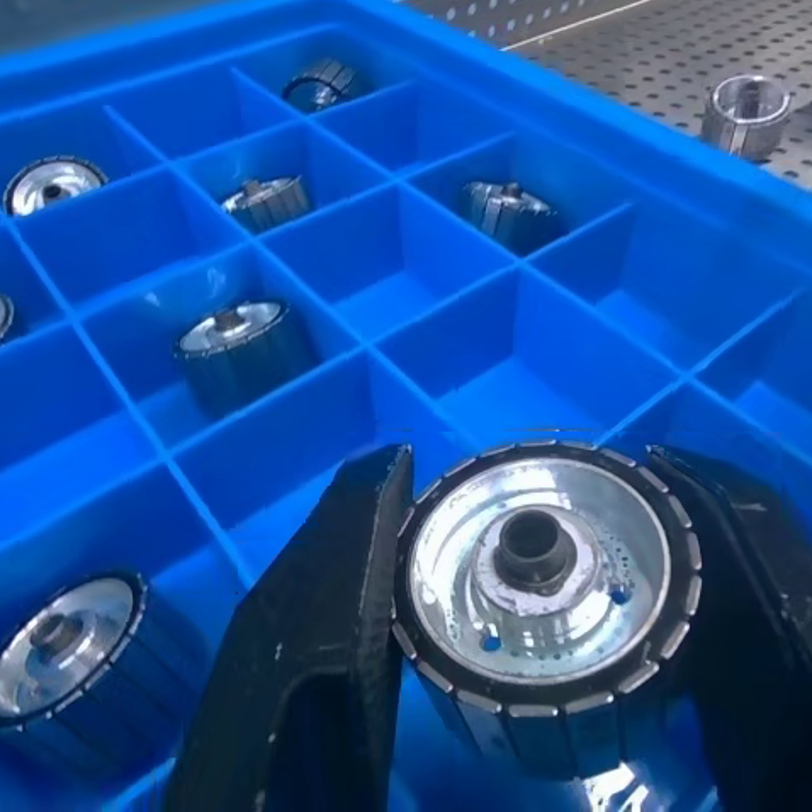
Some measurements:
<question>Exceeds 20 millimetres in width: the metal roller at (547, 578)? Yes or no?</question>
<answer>Yes.</answer>
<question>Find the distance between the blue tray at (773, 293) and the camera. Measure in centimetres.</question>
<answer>Around 18.4 centimetres.</answer>
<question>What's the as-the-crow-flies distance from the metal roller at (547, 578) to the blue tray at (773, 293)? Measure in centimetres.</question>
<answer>Around 14.2 centimetres.</answer>
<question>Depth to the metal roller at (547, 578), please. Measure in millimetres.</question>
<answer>Around 78 millimetres.</answer>
